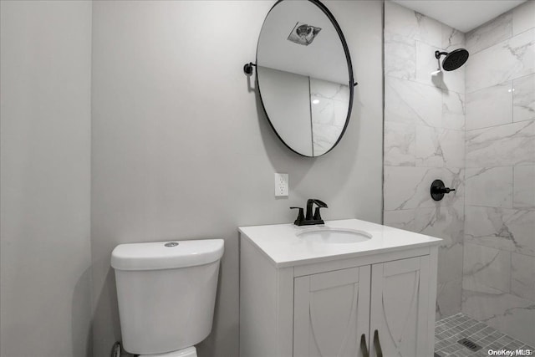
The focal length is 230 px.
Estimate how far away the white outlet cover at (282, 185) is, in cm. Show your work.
Opposite edges: (281, 173), (281, 197)
Physical size ≈ 13.0 cm
Size in pixels = 197 - 173 = 24 px
Distance from the camera = focal length × physical size / size in pixels = 230 × 13.0 / 24 = 124.6 cm
